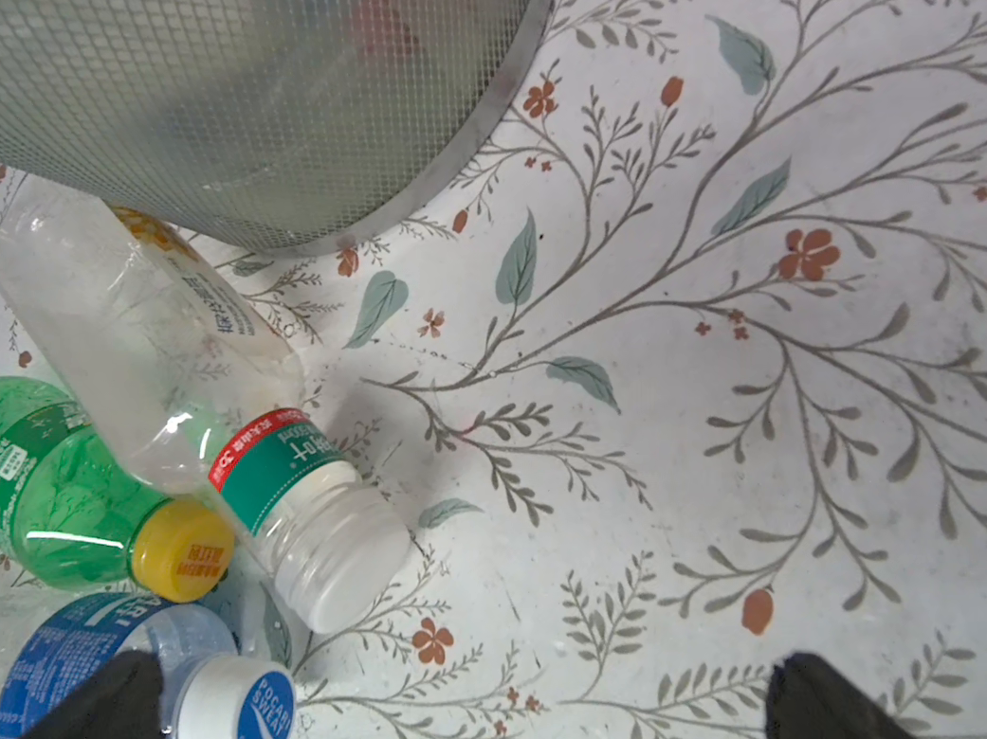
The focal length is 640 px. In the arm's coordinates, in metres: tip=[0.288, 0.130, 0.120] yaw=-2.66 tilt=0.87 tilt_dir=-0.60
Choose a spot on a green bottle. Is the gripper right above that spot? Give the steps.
Green bottle: pixel (12, 463)
Spot straight below the gripper: (644, 607)
Offset right in the picture ~ -0.214 m
Offset up in the picture ~ 0.043 m
Picture right, in the arm's axes = (cos(yaw), sin(yaw)) = (cos(-2.66), sin(-2.66)) = (-0.886, -0.463)
Picture up, in the arm's axes = (-sin(yaw), cos(yaw)) = (0.463, -0.886)
Move = offset right * picture right + offset up * picture up = -0.214 * (-0.886, -0.463) + 0.043 * (0.463, -0.886) = (0.210, 0.061) m
Goal = tip + move = (0.288, 0.130) + (0.210, 0.061) = (0.498, 0.191) m
Length of the move = sqrt(0.210**2 + 0.061**2) = 0.219 m
Lined up (within 0.02 m)? 0.219 >= 0.02, so no
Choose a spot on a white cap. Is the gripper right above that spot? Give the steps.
White cap: pixel (233, 724)
Spot straight below the gripper: (644, 607)
Offset right in the picture ~ -0.111 m
Offset up in the picture ~ -0.031 m
Picture right, in the arm's axes = (cos(yaw), sin(yaw)) = (cos(-2.66), sin(-2.66)) = (-0.886, -0.463)
Picture up, in the arm's axes = (-sin(yaw), cos(yaw)) = (0.463, -0.886)
Move = offset right * picture right + offset up * picture up = -0.111 * (-0.886, -0.463) + (-0.031) * (0.463, -0.886) = (0.084, 0.079) m
Goal = tip + move = (0.288, 0.130) + (0.084, 0.079) = (0.372, 0.209) m
Length of the move = sqrt(0.084**2 + 0.079**2) = 0.115 m
Lined up (within 0.02 m)? 0.115 >= 0.02, so no
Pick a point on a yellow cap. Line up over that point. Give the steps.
Yellow cap: pixel (183, 542)
Spot straight below the gripper: (644, 607)
Offset right in the picture ~ -0.146 m
Offset up in the picture ~ 0.016 m
Picture right, in the arm's axes = (cos(yaw), sin(yaw)) = (cos(-2.66), sin(-2.66)) = (-0.886, -0.463)
Picture up, in the arm's axes = (-sin(yaw), cos(yaw)) = (0.463, -0.886)
Move = offset right * picture right + offset up * picture up = -0.146 * (-0.886, -0.463) + 0.016 * (0.463, -0.886) = (0.137, 0.053) m
Goal = tip + move = (0.288, 0.130) + (0.137, 0.053) = (0.425, 0.183) m
Length of the move = sqrt(0.137**2 + 0.053**2) = 0.147 m
Lined up before moving (within 0.02 m)? 0.147 >= 0.02, so no
